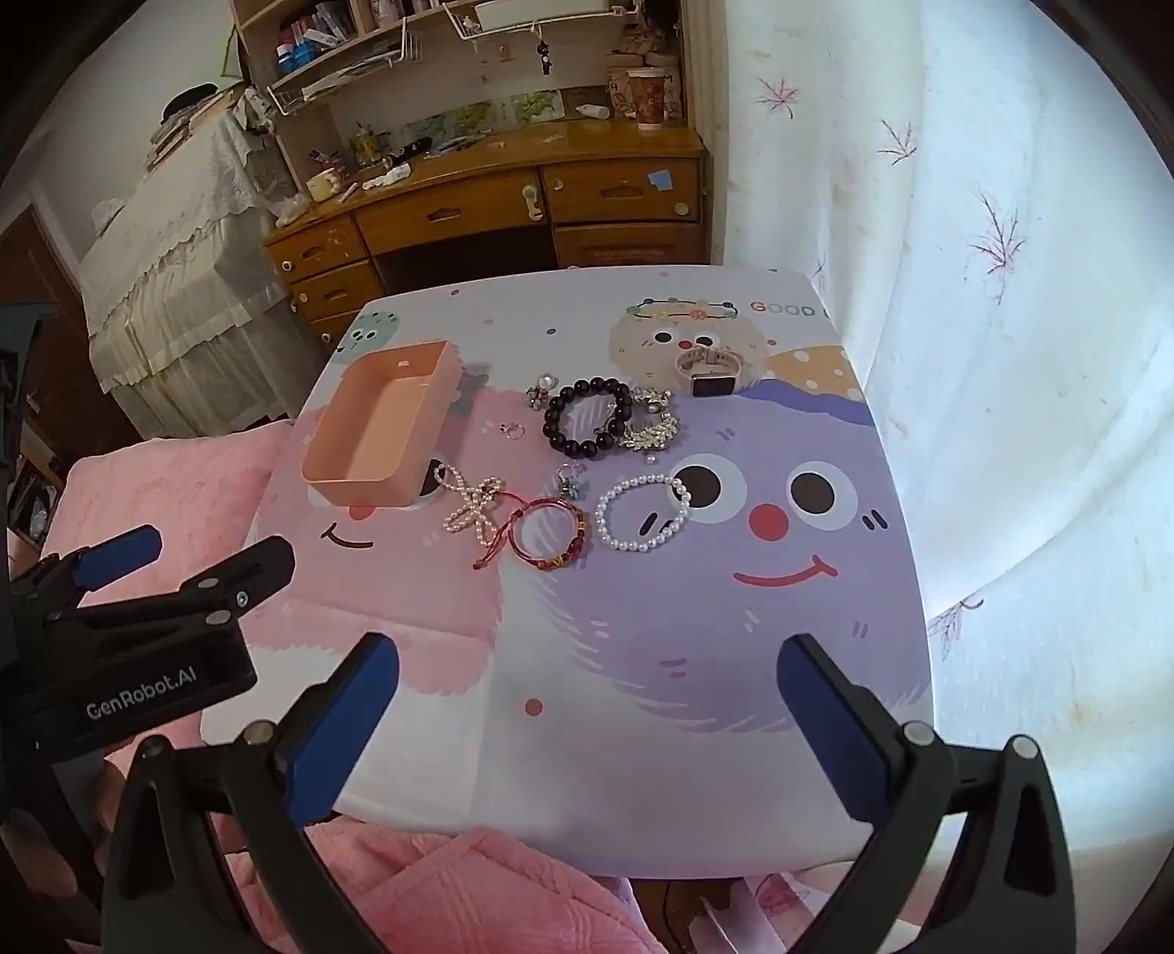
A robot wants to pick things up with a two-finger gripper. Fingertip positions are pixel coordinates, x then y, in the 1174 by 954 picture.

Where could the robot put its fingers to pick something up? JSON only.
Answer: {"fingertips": [[591, 424], [654, 418]]}

